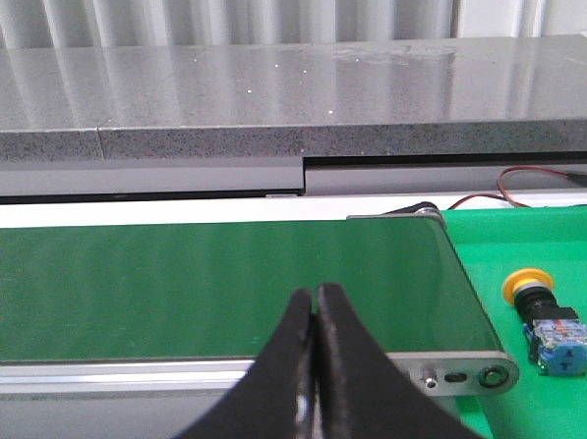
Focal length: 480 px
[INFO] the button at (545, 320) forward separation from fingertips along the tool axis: 0.184 m
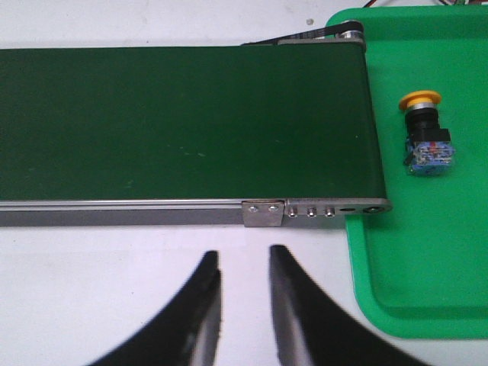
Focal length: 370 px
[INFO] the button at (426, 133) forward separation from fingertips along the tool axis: 0.234 m
